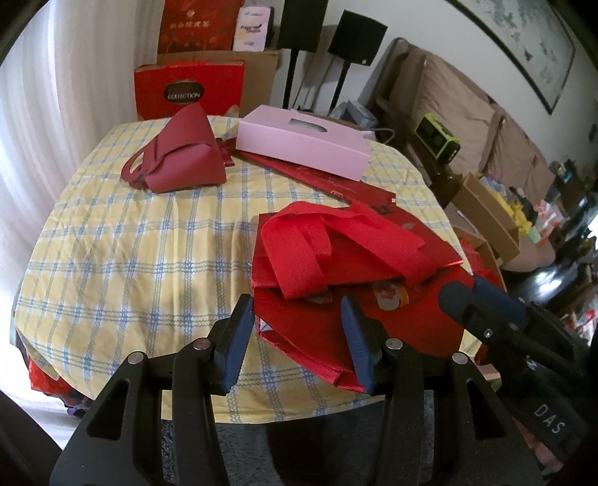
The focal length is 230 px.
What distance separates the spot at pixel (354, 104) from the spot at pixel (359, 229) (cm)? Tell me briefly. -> 103.2 cm or so.
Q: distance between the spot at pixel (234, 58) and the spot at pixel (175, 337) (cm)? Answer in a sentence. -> They're about 68.7 cm apart.
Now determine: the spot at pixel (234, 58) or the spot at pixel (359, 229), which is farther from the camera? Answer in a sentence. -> The spot at pixel (234, 58) is the farther one.
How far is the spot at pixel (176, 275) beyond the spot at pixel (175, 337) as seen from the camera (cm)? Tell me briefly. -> by 3.1 cm
